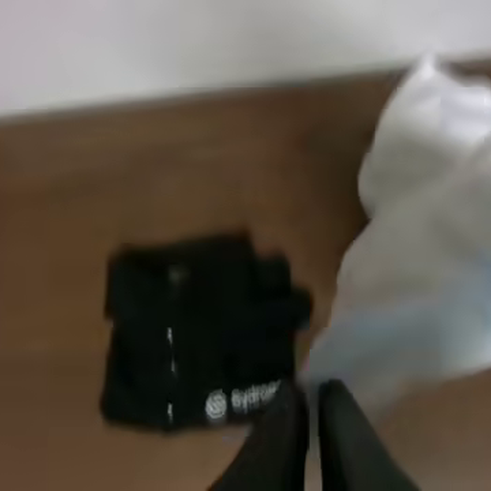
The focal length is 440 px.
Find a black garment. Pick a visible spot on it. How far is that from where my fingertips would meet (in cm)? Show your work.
Where the fingertips would meet: pixel (308, 402), depth ≈ 9.5 cm
Black garment: pixel (207, 308), depth ≈ 50.4 cm
Forward = object depth - fingertip depth = 50.4 - 9.5 = 40.9 cm
Right of the fingertips ≈ -11.8 cm
Down from the fingertips ≈ 3.8 cm
Distance = √(forward² + right² + down²) = √(40.9² + (-11.8)² + 3.8²) = 42.7 cm
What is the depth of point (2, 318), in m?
0.576
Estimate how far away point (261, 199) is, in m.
0.583
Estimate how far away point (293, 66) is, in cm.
60.9
